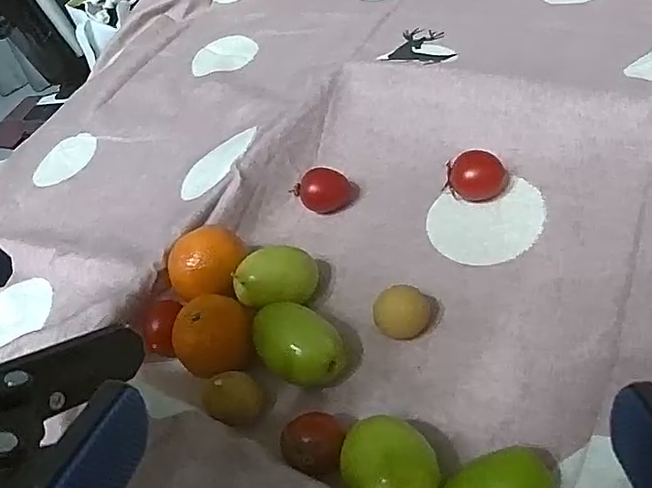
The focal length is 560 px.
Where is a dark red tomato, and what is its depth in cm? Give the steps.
Position in the image: (475, 174)
Endpoints: (448, 176), (507, 176)
Size in the image = 507 − 448 = 59 px
Real size ≈ 3.5 cm
Depth = focal length × real size ÷ size in the image = 560 × 3.5 ÷ 59 = 33.2 cm
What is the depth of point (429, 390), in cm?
24.6
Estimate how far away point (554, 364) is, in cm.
23.8
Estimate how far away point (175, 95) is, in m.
0.48
